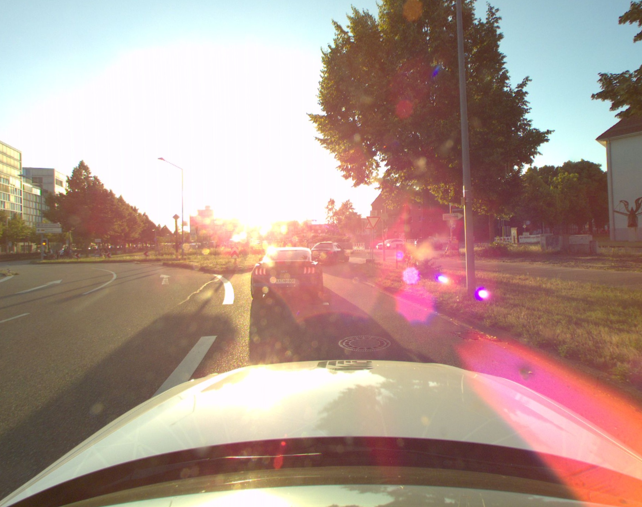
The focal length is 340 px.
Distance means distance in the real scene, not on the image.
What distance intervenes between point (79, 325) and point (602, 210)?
94012 mm

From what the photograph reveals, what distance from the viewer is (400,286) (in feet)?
32.3

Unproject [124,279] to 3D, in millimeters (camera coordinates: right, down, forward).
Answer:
(-8730, 1104, 15650)

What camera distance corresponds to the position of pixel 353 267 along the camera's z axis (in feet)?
63.2

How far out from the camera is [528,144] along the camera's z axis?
9581 mm

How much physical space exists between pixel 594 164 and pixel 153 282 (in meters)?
89.5

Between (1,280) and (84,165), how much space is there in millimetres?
47076

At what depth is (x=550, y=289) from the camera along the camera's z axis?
8.08 m

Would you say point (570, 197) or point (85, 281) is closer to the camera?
point (85, 281)

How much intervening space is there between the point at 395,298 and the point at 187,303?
213 inches

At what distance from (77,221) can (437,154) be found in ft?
179

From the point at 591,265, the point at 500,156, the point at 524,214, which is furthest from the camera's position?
the point at 524,214

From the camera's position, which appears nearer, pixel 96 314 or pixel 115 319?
pixel 115 319

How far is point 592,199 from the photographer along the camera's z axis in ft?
224

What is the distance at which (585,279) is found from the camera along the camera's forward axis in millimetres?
9561

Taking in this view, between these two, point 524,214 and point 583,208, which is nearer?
point 524,214

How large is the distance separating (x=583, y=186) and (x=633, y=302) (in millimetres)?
74691

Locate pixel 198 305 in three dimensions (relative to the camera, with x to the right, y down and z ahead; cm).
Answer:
(-298, 125, 853)

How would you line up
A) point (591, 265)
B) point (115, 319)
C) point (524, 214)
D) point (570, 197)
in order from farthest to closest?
1. point (570, 197)
2. point (524, 214)
3. point (591, 265)
4. point (115, 319)

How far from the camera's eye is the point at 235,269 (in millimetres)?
17919

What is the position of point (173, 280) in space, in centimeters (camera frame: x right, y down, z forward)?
(-621, 108, 1471)

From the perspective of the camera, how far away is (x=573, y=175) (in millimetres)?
63110

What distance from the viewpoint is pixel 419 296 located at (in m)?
8.13
